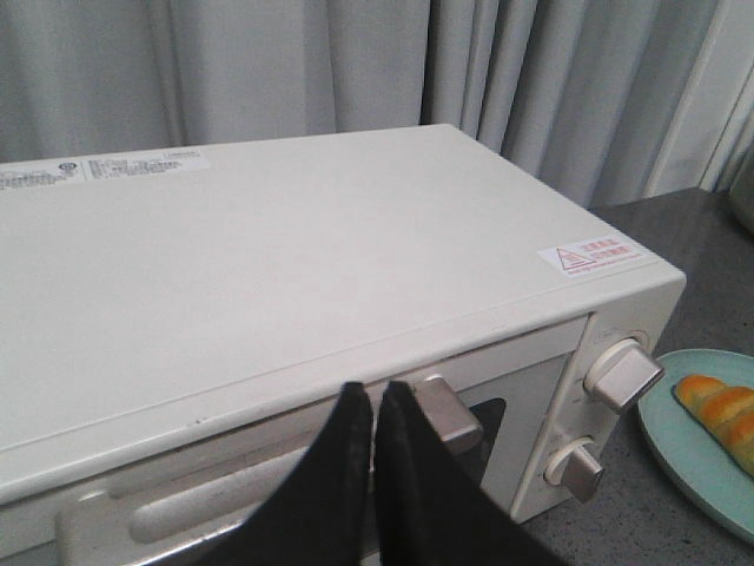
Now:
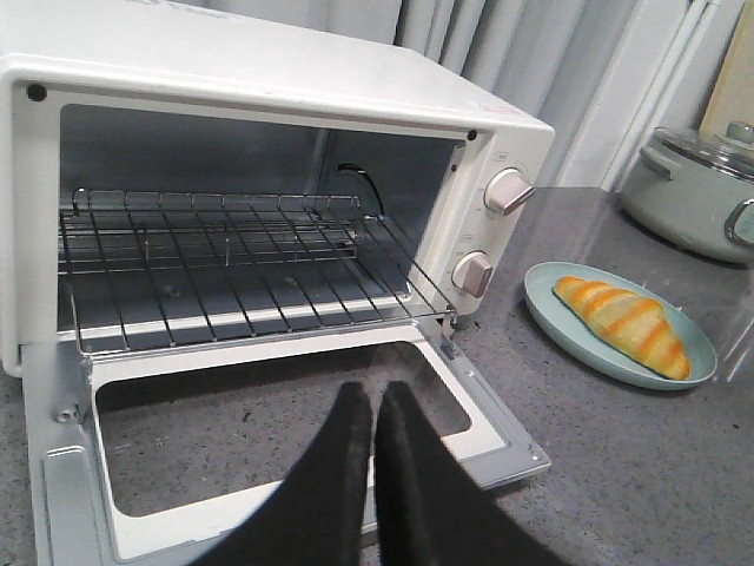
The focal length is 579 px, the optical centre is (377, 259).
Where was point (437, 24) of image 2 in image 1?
[478, 55]
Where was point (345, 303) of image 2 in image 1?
hidden
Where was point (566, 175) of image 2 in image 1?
[656, 181]
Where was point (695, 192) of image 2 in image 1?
out of view
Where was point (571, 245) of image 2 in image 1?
[683, 301]
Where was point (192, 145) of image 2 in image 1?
hidden
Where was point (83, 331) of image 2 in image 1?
out of view
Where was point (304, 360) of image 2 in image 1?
out of view
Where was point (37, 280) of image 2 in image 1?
out of view
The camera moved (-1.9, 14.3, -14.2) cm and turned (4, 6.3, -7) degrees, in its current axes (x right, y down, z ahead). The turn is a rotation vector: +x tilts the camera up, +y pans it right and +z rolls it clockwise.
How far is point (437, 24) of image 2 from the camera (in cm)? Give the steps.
Same point in image 1: (478, 55)
Lens distortion: small
With the camera's turn undone = (478, 55) rotated by (-4, -6.3, 7) degrees = (433, 111)
Parallax in y = 111 - 24 = 87 px
Pixels from centre = 111 - 259 = -148 px
Depth = (focal length * move down - pixels from centre * move ahead) / parallax = (579 * 14.3 - (-148) * (-14.2)) / 87 = (8279.7 - 2101.6) / 87 = 6178.1 / 87 = 71.0 cm
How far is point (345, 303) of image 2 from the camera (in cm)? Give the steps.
Same point in image 1: hidden, so can't triangulate
Depth ≈ 45.8 cm
